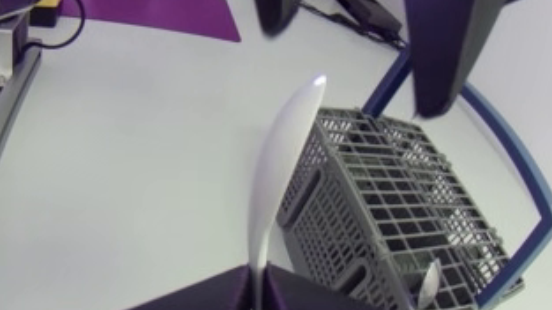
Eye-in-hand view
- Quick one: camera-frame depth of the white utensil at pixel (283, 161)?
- approx. 10.0 centimeters
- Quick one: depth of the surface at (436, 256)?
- approx. 28.0 centimeters
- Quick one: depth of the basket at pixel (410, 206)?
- approx. 30.4 centimeters
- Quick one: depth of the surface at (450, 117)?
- approx. 83.0 centimeters
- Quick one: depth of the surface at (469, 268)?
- approx. 27.2 centimeters
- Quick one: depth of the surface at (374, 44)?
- approx. 101.3 centimeters
